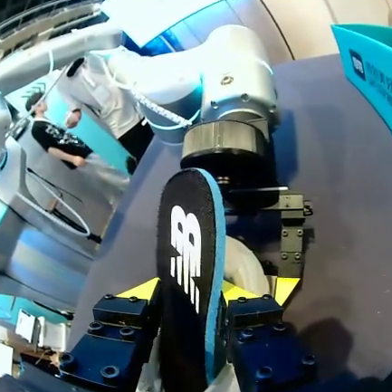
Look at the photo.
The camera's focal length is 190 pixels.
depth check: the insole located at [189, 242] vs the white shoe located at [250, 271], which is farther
The white shoe is the farther one.
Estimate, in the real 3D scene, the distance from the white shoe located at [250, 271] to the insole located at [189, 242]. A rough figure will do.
Around 62 mm.
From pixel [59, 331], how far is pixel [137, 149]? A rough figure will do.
~1850 mm
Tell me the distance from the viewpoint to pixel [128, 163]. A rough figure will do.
That's 2560 mm.
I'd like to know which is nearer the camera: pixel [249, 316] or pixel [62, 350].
I'd say pixel [249, 316].
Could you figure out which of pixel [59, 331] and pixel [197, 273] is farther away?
Pixel [59, 331], by depth.
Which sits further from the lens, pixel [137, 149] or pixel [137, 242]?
Pixel [137, 149] is the farther one.
